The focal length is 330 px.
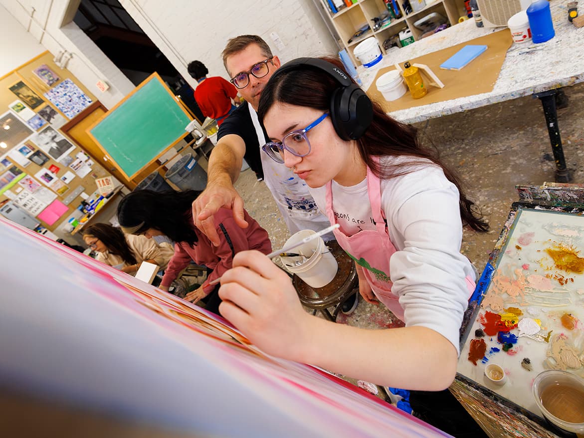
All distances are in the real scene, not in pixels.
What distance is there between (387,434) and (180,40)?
21.8 feet

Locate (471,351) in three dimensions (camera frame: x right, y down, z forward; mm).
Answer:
(652, 484, 1165)

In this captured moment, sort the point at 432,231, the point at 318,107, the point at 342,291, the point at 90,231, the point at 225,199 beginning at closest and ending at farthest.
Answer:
the point at 432,231
the point at 318,107
the point at 225,199
the point at 342,291
the point at 90,231

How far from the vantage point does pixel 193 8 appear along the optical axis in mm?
5312

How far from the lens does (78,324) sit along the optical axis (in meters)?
0.33

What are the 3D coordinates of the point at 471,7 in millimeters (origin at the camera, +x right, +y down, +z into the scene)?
(1802, -2116, 3207)

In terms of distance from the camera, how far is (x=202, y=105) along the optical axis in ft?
14.8

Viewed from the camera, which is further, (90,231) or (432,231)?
(90,231)

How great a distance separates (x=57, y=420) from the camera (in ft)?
0.85

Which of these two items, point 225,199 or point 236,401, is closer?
point 236,401

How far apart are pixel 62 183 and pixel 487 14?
6790 mm

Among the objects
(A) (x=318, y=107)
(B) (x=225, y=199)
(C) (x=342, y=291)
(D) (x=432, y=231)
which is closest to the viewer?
(D) (x=432, y=231)

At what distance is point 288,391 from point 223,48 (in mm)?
6131

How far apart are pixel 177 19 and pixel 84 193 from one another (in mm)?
3579

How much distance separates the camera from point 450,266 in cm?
86

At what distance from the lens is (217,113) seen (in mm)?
4591

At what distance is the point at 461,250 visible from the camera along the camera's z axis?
8.03 feet

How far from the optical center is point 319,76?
112 cm

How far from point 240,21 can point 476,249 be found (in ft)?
15.9

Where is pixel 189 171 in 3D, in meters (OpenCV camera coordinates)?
(-1.63, -0.77, 5.32)

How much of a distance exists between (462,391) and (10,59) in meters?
7.93

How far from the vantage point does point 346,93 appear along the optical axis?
3.54ft

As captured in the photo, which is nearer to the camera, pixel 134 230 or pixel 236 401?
pixel 236 401
